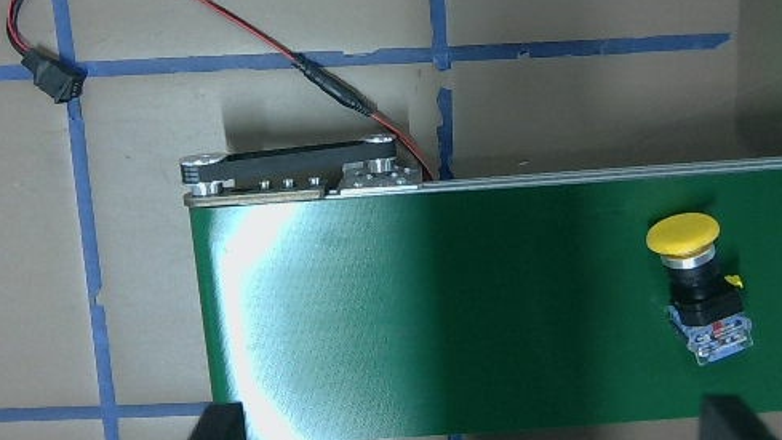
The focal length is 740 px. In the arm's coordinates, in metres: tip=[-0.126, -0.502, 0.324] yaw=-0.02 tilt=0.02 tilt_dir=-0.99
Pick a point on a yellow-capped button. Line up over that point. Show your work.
Yellow-capped button: at (683, 234)
Spot straight below the gripper: (428, 189)
Offset right in the picture ≈ 0.142 m
Offset up in the picture ≈ -0.027 m
Picture right, in the arm's axes = (cos(yaw), sin(yaw)) = (cos(-0.02), sin(-0.02)) = (1.000, -0.020)
Picture up, in the arm's axes = (-sin(yaw), cos(yaw)) = (0.020, 1.000)
Move = offset right × picture right + offset up × picture up = 0.142 × (1.000, -0.020) + (-0.027) × (0.020, 1.000) = (0.141, -0.030) m
Goal = tip + move = (-0.126, -0.502) + (0.141, -0.030) = (0.015, -0.532) m
Distance to move = √(0.141² + (-0.030)²) = 0.144 m
Already lined up (within 0.02 m)? 0.144 ≥ 0.02, so no
